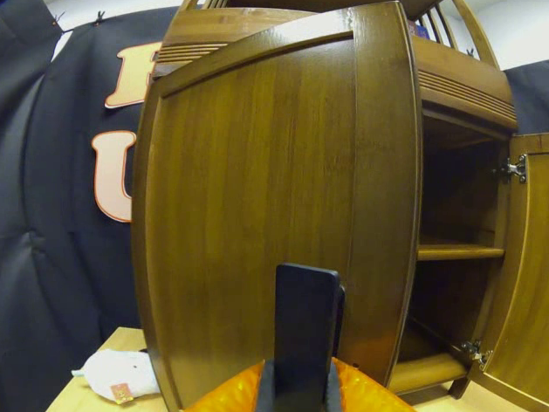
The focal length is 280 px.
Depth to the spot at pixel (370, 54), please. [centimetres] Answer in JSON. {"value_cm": 14}
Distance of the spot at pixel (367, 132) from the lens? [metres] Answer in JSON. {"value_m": 0.15}
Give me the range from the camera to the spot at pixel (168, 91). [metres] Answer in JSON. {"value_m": 0.27}
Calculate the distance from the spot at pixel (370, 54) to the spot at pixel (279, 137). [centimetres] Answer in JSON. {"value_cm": 9}
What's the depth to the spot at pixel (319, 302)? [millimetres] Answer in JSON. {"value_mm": 118}
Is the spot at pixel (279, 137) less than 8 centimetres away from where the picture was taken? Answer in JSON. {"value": false}
